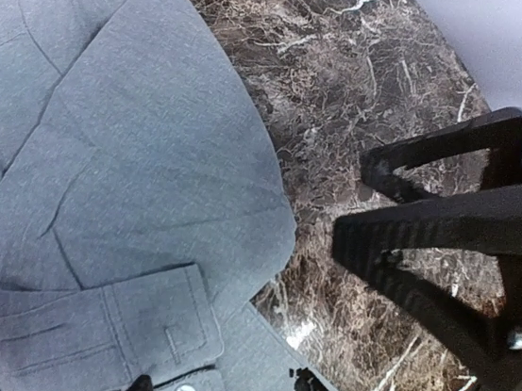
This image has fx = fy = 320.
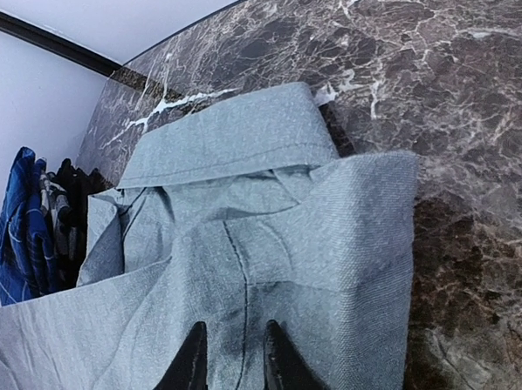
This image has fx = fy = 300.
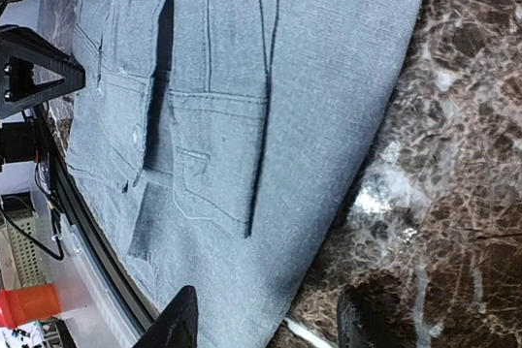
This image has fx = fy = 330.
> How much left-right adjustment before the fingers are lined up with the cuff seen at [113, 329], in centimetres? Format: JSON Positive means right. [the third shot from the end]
{"right_cm": -5}
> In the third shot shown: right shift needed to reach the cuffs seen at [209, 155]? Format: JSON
{"result": false}
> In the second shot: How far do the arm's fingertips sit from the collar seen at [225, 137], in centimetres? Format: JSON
{"result_cm": 8}
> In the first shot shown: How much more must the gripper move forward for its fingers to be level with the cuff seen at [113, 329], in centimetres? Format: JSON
{"result_cm": 5}
